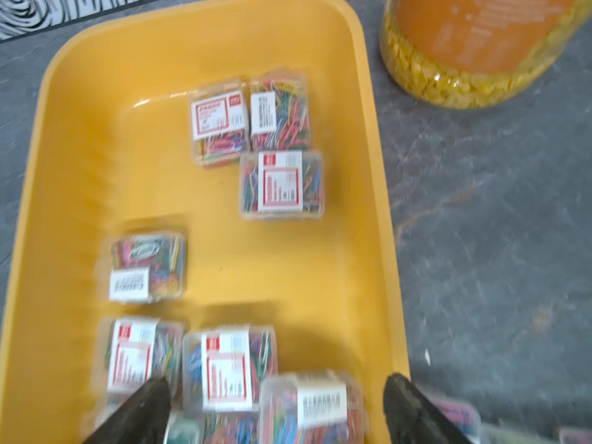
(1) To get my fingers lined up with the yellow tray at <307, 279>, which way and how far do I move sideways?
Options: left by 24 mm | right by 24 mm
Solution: right by 24 mm
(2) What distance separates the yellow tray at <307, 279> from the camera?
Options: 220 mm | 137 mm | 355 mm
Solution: 220 mm
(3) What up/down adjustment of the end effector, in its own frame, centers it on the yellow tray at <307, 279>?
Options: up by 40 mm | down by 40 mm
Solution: down by 40 mm
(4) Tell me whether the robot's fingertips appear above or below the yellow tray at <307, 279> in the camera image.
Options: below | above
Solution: below
